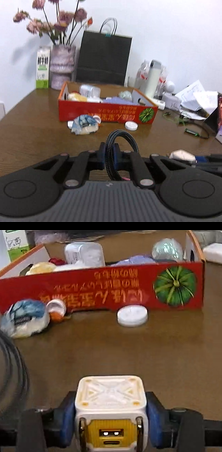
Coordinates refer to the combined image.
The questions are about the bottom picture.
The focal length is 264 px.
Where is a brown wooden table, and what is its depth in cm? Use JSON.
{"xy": [199, 349], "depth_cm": 27.5}
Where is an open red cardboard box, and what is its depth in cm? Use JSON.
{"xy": [96, 290], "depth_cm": 35.8}
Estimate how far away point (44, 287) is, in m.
0.37
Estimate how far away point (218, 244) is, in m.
0.51
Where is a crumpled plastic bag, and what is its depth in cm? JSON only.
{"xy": [24, 317], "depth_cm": 35.0}
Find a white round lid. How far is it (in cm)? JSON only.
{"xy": [132, 316], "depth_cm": 33.9}
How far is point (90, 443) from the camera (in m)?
0.11
